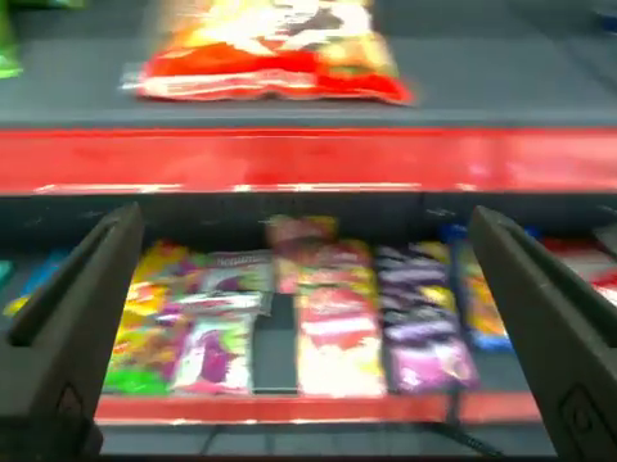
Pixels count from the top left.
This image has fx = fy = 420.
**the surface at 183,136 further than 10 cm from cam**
Yes.

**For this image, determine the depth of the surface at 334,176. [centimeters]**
27.2

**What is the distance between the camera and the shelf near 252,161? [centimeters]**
26.5

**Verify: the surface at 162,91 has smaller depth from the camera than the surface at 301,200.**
Yes.

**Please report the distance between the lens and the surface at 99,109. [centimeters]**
26.5

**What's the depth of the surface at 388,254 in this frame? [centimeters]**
71.9

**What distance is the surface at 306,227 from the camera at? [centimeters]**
72.8

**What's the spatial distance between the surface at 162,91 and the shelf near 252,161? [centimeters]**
7.9

